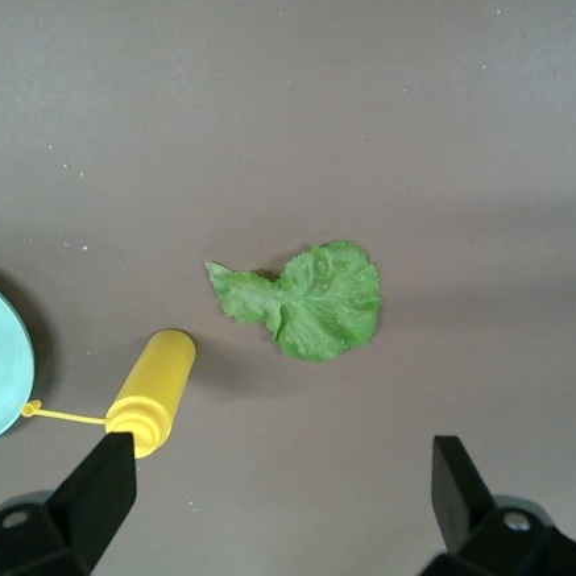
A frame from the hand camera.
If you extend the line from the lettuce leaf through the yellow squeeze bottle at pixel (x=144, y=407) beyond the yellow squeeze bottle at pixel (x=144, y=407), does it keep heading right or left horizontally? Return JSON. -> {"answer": "left"}
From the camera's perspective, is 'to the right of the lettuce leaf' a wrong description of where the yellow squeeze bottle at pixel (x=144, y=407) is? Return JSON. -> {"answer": "yes"}
